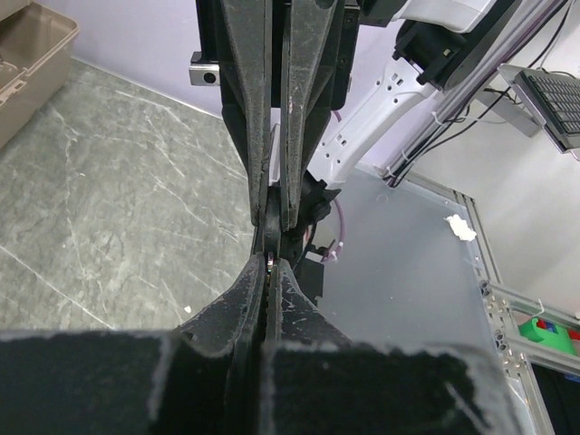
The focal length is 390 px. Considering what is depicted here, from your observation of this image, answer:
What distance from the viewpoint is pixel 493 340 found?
752 mm

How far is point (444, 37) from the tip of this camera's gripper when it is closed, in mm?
417

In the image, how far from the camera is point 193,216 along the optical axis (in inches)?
24.79

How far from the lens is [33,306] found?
0.45 metres

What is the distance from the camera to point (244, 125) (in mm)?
175

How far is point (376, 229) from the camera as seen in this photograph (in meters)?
0.81

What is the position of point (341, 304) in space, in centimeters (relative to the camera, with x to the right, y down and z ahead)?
(8.5, 14.4, 64.4)

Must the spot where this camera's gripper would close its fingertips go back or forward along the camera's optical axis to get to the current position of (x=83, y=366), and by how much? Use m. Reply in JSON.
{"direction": "back", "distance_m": 0.117}

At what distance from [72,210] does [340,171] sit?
38.1cm

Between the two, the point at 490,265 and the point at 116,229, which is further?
the point at 490,265

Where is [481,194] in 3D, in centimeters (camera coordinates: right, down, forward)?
(55.9, -6.7, 113.8)

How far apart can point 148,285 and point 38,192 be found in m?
0.20

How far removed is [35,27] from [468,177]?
1042 mm

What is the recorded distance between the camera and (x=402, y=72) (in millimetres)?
490

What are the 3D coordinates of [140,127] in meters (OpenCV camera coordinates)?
(-0.267, -0.161, 0.698)

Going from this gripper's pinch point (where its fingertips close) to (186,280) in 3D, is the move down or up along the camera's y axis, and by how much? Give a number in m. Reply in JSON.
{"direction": "down", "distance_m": 0.071}

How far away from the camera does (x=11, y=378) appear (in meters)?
0.03

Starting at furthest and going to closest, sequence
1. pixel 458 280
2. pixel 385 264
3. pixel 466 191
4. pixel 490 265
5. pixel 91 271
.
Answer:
pixel 466 191, pixel 490 265, pixel 458 280, pixel 385 264, pixel 91 271

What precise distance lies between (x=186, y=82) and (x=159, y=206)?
331 millimetres

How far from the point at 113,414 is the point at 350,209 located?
2.595ft

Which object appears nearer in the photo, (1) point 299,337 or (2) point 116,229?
(1) point 299,337

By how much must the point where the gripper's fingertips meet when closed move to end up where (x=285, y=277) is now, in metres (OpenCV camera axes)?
(0.005, 0.000, -0.032)

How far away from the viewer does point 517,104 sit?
2.517 feet

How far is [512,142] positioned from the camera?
3.322 feet

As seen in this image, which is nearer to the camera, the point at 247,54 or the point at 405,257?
the point at 247,54

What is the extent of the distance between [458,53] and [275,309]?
17.90 inches

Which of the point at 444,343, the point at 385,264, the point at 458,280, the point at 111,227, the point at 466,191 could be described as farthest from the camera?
the point at 466,191
